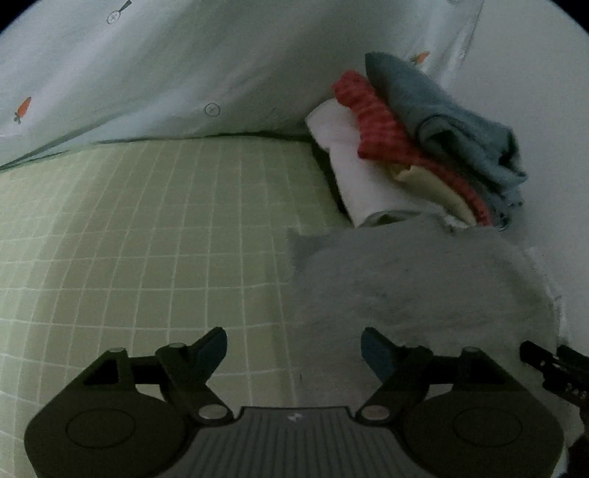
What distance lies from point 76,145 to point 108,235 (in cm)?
34.5

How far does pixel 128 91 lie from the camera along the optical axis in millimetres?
365

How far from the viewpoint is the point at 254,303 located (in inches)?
11.05

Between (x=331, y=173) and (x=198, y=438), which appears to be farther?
(x=331, y=173)

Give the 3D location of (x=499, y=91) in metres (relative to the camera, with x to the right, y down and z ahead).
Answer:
(0.361, -0.306, 0.306)

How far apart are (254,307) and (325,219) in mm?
174

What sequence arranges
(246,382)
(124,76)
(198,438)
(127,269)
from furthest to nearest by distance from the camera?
(124,76) > (127,269) > (246,382) > (198,438)

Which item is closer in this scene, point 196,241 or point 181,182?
point 196,241

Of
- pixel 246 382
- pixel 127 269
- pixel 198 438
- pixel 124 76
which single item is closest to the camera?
pixel 198 438

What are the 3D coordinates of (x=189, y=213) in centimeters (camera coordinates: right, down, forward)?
(-14.1, -7.1, 35.1)

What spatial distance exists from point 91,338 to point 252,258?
205 mm

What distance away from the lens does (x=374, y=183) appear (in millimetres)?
299

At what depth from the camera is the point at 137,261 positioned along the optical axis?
0.948 ft

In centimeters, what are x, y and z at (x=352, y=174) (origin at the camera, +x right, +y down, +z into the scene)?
(7.1, -10.9, 31.2)

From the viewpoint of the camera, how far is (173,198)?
14.44 inches

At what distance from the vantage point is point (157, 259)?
29.6cm

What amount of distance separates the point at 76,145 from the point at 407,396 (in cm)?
69.1

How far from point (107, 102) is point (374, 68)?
18.71 inches

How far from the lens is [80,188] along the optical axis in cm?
35.2

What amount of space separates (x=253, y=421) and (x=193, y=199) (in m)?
0.37

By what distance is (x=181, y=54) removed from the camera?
340 millimetres

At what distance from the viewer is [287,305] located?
285mm
